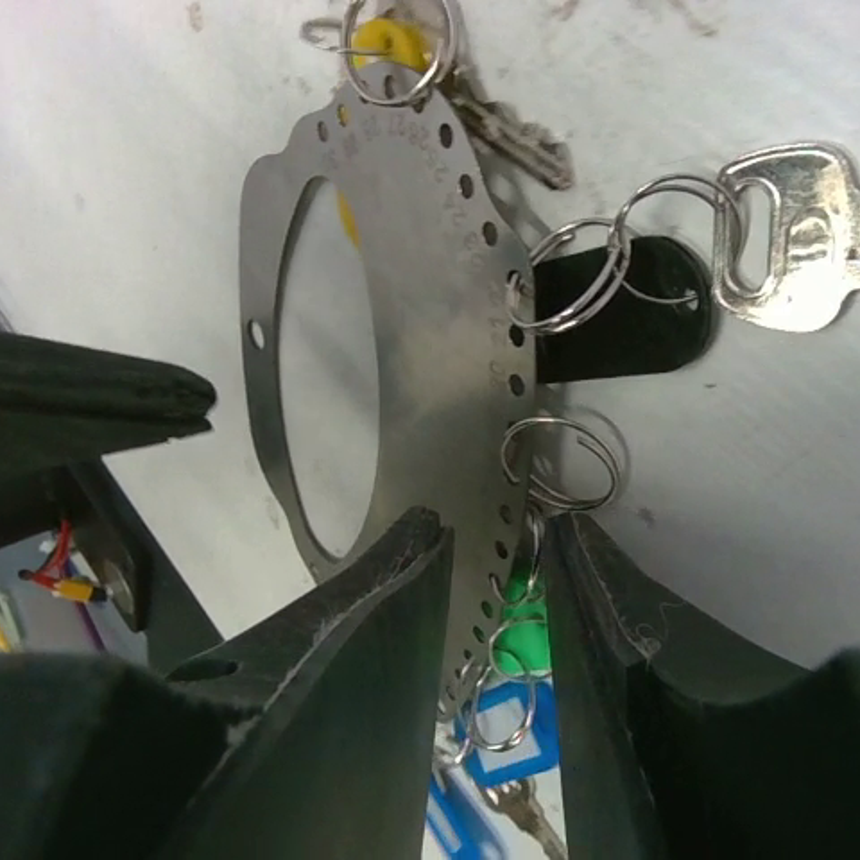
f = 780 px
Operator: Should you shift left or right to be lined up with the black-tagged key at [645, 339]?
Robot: Right, I think.
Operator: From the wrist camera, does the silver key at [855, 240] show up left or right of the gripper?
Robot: From what I can see, right.
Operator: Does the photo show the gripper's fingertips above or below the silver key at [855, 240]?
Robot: The gripper's fingertips appear below the silver key at [855, 240] in the photo.
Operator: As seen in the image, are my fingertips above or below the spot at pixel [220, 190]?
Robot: In the image, the fingertips are below the spot at pixel [220, 190].
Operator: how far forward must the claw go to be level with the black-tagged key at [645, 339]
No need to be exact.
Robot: 1 cm from the fingertips.
